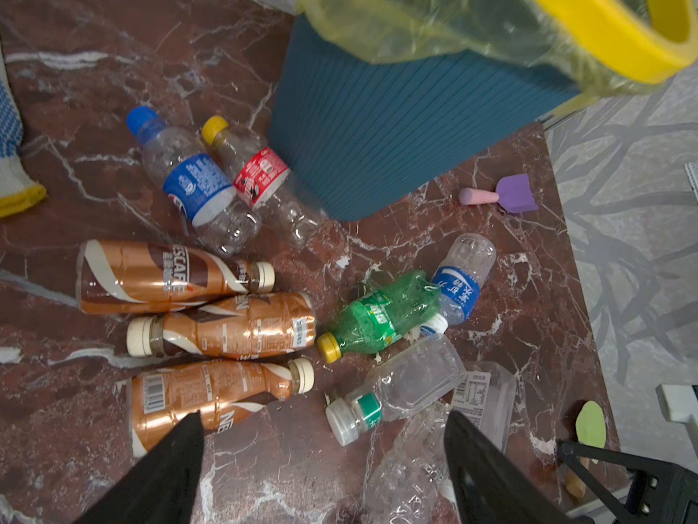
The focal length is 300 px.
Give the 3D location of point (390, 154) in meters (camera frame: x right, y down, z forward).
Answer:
(0.035, -0.087, 0.262)

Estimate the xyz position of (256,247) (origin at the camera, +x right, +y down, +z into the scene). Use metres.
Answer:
(-0.110, -0.016, 0.341)

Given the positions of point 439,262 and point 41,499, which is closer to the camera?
point 41,499

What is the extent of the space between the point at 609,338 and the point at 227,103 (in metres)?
0.828

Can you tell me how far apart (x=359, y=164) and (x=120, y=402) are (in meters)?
0.298

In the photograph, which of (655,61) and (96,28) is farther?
(96,28)

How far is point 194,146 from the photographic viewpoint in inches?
10.94

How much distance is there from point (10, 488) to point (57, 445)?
35mm

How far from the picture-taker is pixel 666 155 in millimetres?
621

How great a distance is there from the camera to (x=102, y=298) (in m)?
0.213

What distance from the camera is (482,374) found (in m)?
0.399

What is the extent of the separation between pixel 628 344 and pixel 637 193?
0.285 meters

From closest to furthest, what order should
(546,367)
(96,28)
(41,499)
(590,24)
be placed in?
(590,24) < (41,499) < (96,28) < (546,367)

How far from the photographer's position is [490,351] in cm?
48.9

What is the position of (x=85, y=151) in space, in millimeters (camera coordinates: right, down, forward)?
(-268, -105, 277)

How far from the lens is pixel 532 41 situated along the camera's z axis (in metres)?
0.137

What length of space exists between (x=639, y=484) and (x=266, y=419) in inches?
13.85

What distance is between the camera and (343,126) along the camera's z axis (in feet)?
0.844

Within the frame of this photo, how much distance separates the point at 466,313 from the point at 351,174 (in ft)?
0.751

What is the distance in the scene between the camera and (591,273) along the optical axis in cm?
69.4

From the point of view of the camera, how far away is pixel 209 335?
0.255 meters

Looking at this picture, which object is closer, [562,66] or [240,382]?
[562,66]

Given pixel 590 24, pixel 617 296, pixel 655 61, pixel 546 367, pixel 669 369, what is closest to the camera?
pixel 590 24
